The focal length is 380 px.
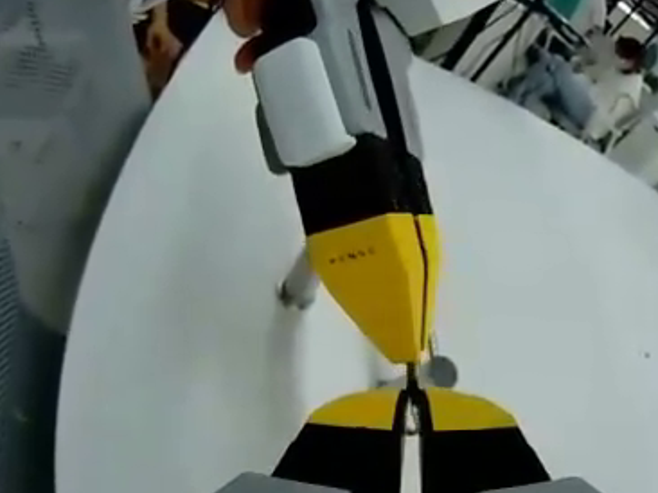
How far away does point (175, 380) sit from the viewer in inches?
7.57

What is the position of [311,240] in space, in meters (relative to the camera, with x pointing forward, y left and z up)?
(0.106, 0.005, 0.002)

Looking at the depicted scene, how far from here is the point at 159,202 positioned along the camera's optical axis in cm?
24.8

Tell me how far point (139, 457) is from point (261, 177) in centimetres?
21.6

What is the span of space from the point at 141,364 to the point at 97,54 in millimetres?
209

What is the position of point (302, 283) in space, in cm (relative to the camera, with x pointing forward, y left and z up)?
(22.6, 1.6, -2.2)

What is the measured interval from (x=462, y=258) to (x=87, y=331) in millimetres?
299

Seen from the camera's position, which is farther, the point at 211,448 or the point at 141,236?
the point at 141,236

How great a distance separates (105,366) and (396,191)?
7.26 inches

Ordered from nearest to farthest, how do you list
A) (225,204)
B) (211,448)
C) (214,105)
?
(211,448) → (225,204) → (214,105)

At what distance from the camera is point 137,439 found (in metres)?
0.166

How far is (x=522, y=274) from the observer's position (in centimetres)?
34.5

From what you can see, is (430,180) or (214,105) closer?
(214,105)

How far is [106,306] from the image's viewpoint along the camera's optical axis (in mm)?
198

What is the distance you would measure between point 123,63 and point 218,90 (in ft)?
0.336

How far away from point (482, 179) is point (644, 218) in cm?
52.5

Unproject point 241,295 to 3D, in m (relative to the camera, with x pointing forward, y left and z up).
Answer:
(0.236, 0.055, -0.031)

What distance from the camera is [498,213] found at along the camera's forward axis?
1.272 feet

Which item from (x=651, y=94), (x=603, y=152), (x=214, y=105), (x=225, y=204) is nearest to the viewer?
(x=225, y=204)

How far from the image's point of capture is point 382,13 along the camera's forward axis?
5.08 inches

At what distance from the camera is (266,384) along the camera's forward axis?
211mm

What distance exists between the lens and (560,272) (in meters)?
0.372
